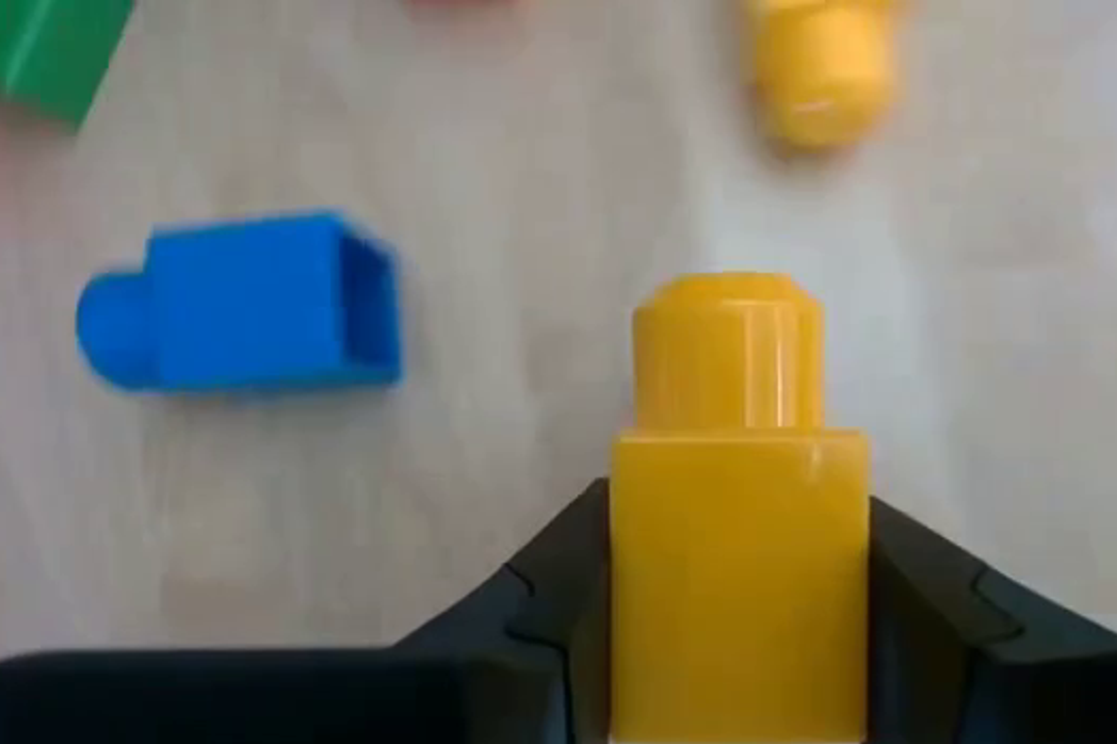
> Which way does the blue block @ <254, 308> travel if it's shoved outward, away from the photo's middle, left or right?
Left
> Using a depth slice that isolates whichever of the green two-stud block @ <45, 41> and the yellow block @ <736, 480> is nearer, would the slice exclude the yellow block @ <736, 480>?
No
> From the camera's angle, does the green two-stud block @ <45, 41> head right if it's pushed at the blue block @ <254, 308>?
Yes
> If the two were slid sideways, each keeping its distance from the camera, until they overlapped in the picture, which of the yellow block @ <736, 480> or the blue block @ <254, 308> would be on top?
The yellow block
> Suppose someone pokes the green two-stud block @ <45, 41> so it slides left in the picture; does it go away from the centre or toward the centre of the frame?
Away from the centre
